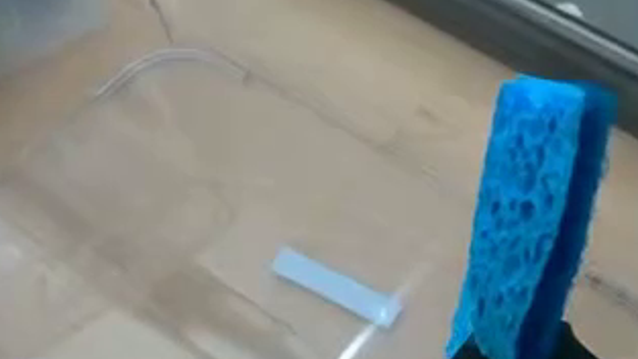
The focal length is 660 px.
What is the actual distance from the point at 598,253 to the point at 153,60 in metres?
0.183

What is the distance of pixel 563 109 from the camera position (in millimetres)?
79

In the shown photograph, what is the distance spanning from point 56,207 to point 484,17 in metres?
0.169

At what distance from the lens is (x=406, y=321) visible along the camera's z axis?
8.09 inches

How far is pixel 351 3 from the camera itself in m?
0.282

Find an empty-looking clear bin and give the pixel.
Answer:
(54, 255)

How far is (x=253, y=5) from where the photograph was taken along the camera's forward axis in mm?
285

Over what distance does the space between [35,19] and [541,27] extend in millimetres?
192

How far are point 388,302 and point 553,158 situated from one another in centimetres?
13.8

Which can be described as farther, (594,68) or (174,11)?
(174,11)

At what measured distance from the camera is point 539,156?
0.265ft

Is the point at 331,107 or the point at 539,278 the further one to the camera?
the point at 331,107

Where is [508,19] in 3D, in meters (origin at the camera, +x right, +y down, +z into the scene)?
(0.073, -0.062, 0.250)

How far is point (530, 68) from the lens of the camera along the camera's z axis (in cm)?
24.9

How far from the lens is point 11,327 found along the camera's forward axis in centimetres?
22.1

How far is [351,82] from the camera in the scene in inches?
10.22

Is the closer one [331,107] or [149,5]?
[331,107]

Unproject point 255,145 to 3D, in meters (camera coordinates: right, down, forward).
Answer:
(-0.021, -0.012, 0.248)
